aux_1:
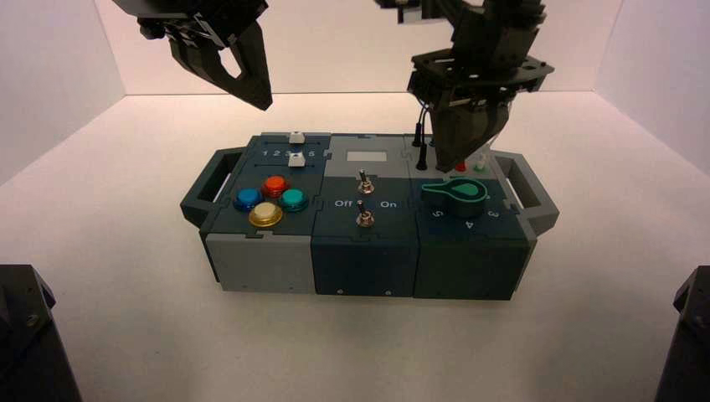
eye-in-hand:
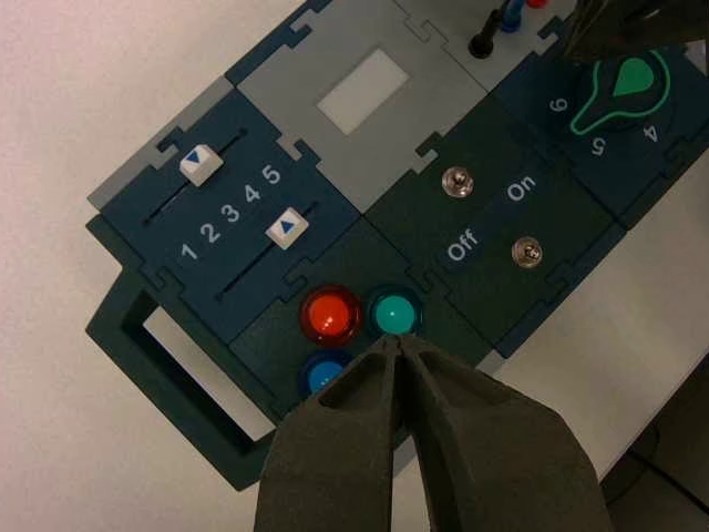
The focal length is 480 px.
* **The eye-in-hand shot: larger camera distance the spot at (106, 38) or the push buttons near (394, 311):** spot at (106, 38)
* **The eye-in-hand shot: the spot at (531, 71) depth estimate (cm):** 26.2
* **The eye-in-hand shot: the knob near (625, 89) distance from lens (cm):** 24.1
